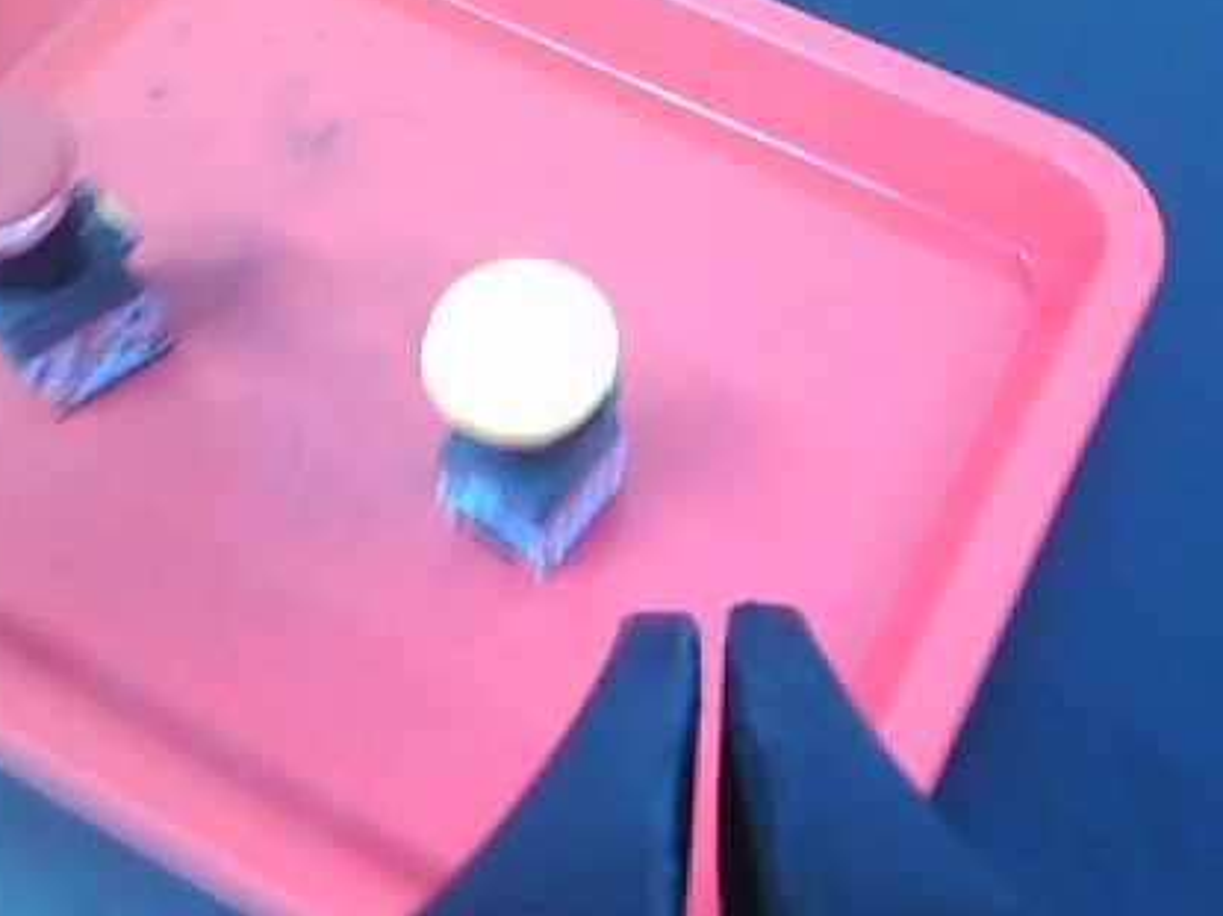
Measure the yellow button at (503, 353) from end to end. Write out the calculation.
Physical span ≈ 3.8 cm
Edge pixels: (422, 353), (617, 353)
Span in pixels = 617 − 422 = 195 px
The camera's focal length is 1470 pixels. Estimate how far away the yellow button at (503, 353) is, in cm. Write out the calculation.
Depth = focal length × physical span ÷ span in pixels = 1470 × 3.8 ÷ 195 = 28.6 cm
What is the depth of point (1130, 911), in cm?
31.7
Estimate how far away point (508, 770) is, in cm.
32.3
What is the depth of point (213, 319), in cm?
37.6
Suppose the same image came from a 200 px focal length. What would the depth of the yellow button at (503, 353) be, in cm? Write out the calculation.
Depth = focal length × physical span ÷ span in pixels = 200 × 3.8 ÷ 195 = 3.9 cm
